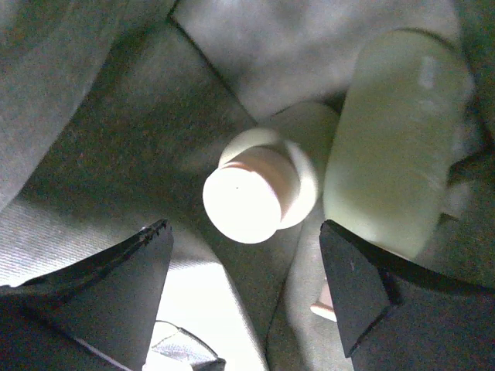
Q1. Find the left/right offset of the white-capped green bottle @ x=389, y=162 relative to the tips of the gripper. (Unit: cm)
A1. right 7.9 centimeters

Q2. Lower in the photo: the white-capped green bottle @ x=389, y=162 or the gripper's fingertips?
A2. the gripper's fingertips

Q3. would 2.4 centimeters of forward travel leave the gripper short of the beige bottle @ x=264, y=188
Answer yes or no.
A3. no

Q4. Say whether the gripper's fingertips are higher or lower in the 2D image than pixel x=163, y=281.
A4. higher

